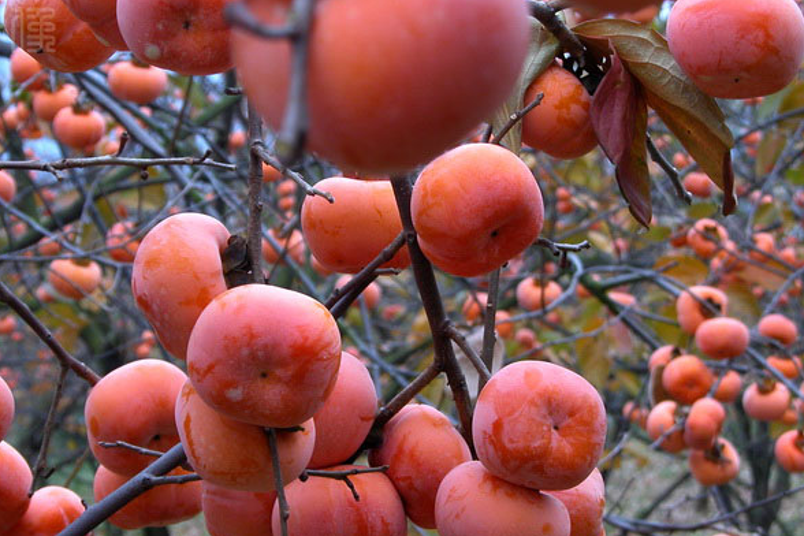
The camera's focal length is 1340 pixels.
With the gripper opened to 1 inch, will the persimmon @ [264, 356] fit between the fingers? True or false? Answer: False
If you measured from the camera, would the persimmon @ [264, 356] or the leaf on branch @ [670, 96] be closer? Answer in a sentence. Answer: The nearer one is the persimmon.
